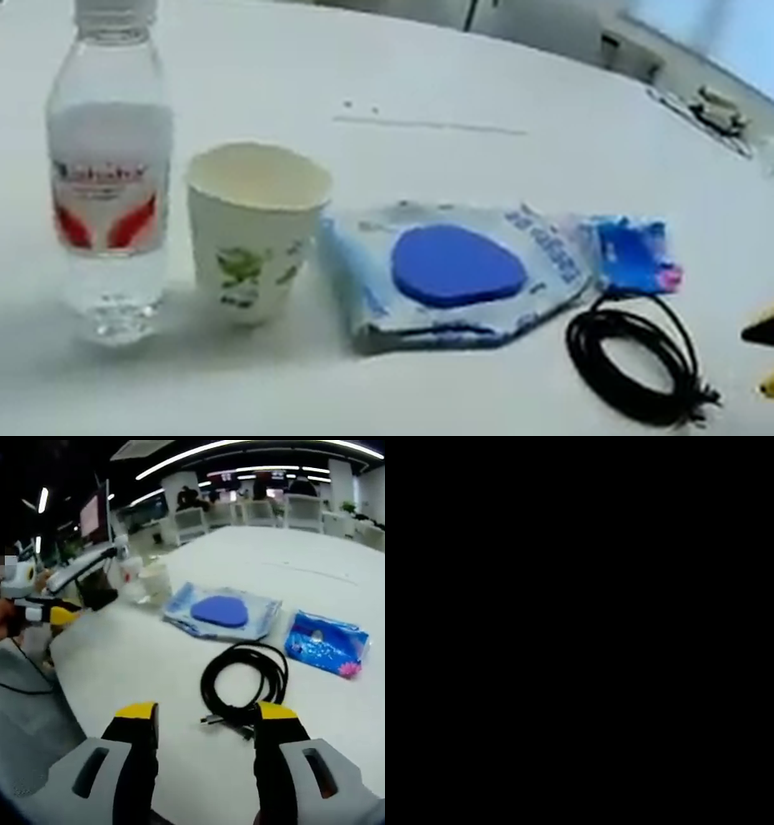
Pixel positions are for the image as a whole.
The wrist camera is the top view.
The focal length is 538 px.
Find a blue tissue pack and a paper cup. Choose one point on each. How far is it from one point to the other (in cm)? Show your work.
Blue tissue pack: at (638, 252), depth ≈ 44.2 cm
Paper cup: at (257, 234), depth ≈ 24.6 cm
Offset across the image ≈ 33.5 cm
Depth offset = 44.2 - 24.6 = 19.6 cm
Distance = √(offset across the image² + depth offset²) = √(33.5² + 19.6²) = 38.8 cm
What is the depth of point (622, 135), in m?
0.812
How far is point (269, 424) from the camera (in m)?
0.244
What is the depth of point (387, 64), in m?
0.769
